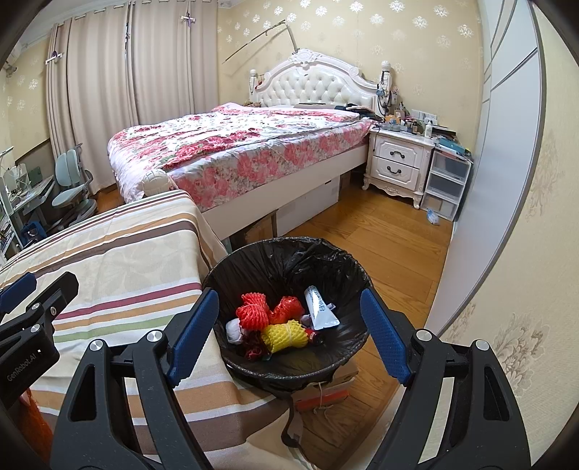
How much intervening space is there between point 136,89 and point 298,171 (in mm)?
2513

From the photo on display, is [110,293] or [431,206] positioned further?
[431,206]

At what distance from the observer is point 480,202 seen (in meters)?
0.662

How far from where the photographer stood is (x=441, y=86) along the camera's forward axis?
4.169 feet

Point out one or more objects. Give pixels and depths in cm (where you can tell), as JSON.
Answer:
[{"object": "wardrobe", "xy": [507, 145]}, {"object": "black-lined trash bin", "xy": [290, 260], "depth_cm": 41.0}, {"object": "floral bed", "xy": [245, 145], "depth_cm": 86.5}, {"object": "cardboard box", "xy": [326, 390], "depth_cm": 47.7}, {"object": "yellow foam net", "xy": [283, 334]}, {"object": "white tube", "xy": [320, 308], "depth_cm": 36.6}]

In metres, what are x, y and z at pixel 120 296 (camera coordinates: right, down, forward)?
(-0.217, 0.081, 0.215)

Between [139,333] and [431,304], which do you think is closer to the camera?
[139,333]

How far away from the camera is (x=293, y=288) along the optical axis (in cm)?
41.2

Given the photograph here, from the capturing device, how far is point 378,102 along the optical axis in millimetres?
1677

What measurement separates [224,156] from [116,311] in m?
0.699

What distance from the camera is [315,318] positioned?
0.354m

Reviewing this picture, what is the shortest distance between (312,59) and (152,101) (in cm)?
200.5

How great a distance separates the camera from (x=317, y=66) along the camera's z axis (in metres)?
1.865

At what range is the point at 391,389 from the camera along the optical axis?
0.595 m

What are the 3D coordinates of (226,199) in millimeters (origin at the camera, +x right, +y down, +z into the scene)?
(-256, -137, 866)

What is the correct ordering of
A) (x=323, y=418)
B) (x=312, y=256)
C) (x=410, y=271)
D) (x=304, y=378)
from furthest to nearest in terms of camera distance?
(x=410, y=271)
(x=323, y=418)
(x=312, y=256)
(x=304, y=378)

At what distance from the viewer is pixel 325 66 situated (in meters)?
1.809

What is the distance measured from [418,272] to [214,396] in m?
1.193
